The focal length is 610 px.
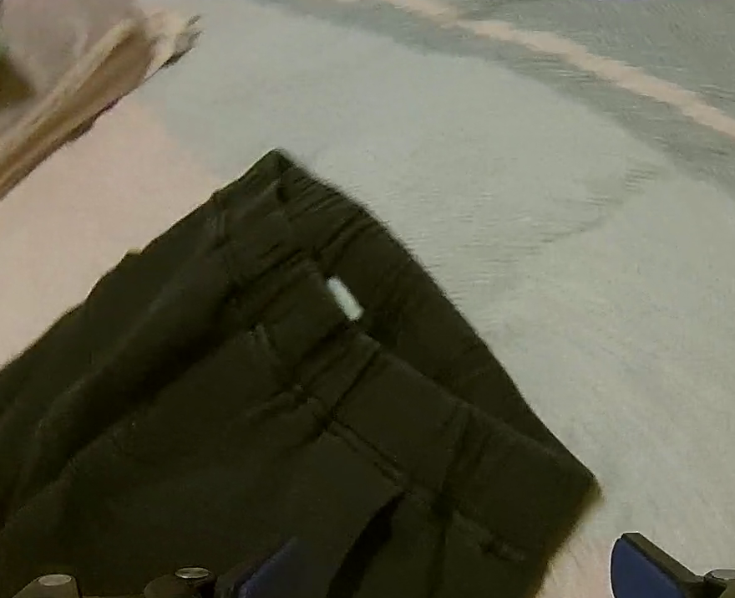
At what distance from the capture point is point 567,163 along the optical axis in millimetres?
397

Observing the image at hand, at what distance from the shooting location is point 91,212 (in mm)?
579

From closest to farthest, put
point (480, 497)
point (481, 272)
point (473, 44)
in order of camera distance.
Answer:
1. point (480, 497)
2. point (481, 272)
3. point (473, 44)

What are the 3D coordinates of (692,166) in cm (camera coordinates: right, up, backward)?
(20.5, 9.3, -36.0)

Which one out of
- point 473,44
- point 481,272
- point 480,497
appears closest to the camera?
point 480,497

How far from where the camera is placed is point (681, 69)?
426mm

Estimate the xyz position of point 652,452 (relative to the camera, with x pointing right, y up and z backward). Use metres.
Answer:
(0.128, -0.066, -0.254)

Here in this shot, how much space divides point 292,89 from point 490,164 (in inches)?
10.00

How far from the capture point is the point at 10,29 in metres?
0.64

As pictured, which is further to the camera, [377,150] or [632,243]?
[377,150]

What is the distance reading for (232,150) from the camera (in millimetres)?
547

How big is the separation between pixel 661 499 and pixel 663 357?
0.08 m

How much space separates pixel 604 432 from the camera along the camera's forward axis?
0.27m

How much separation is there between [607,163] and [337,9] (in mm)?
434

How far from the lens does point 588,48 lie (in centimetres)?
48.2

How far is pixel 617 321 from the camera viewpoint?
30.8 cm

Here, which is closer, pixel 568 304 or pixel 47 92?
pixel 568 304

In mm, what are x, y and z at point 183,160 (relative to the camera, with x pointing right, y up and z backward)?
(-176, 135, -570)

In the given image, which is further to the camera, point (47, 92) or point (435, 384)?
point (47, 92)

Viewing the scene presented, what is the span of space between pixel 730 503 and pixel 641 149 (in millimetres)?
248

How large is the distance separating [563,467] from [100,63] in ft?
2.20

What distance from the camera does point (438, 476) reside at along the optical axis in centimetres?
26.3

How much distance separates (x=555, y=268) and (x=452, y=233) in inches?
2.87
